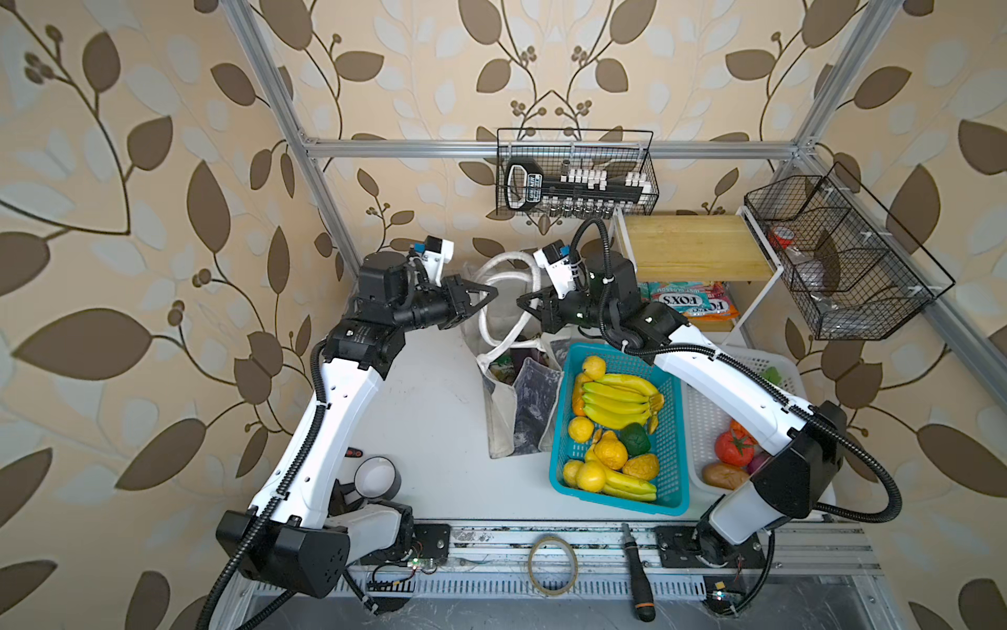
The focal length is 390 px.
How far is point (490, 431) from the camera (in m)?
0.905
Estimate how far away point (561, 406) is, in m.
0.822
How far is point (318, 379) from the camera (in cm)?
45.1
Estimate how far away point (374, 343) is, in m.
0.486
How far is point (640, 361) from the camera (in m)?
0.568
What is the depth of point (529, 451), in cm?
87.2
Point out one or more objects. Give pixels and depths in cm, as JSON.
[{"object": "small yellow lemon", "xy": [580, 429], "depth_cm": 85.6}, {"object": "green bell pepper", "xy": [634, 436], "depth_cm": 83.3}, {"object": "black socket tool set", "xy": [580, 193], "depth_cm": 84.9}]
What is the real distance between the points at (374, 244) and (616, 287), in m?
0.889
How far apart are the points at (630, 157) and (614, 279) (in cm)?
52.9
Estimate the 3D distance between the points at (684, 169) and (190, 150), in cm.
103.7
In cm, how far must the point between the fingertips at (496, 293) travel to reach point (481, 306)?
4.7
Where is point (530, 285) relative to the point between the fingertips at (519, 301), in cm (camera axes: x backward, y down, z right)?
4.0, -2.7, 2.0
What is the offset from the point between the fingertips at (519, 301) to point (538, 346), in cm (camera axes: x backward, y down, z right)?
-1.9, 8.7, 3.7
